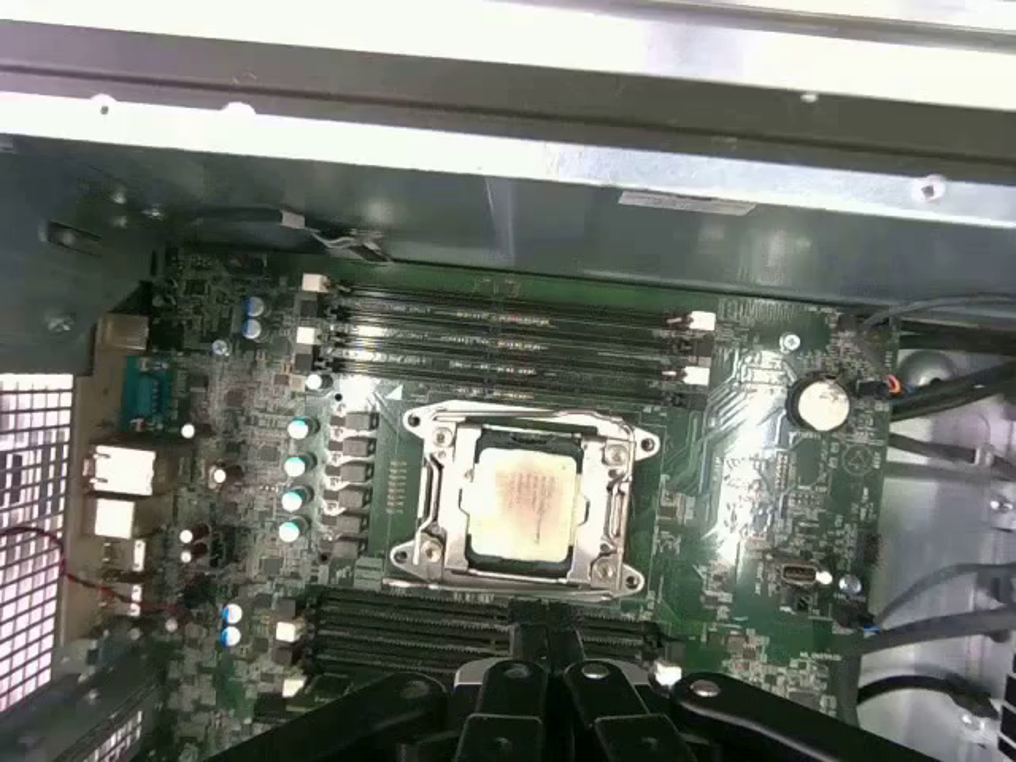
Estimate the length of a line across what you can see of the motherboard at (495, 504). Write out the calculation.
Actual size ≈ 29.3 cm
Opposite edges: (175, 504), (878, 504)
Apparent size = 878 − 175 = 703 px
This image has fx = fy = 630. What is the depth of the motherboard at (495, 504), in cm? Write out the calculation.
Distance from the camera = focal length × actual size ÷ apparent size = 630 × 29.3 ÷ 703 = 26.3 cm
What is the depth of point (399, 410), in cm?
26.0
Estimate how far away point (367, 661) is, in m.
0.259
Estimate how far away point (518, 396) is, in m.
0.258
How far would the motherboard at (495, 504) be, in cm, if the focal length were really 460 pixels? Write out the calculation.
Distance from the camera = focal length × actual size ÷ apparent size = 460 × 29.3 ÷ 703 = 19.2 cm
